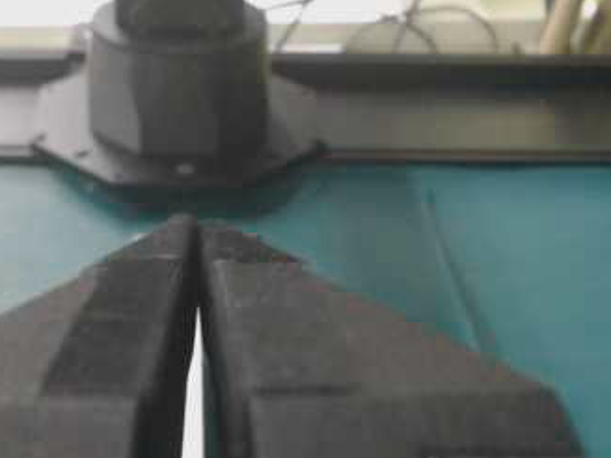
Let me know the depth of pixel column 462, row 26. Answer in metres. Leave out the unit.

1.211

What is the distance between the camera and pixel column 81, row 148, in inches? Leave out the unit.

28.8

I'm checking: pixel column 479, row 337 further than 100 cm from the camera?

No.

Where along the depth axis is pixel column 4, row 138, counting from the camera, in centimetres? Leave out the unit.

79.5

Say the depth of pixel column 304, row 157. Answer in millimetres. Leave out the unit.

760

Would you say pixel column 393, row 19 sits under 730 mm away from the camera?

No.

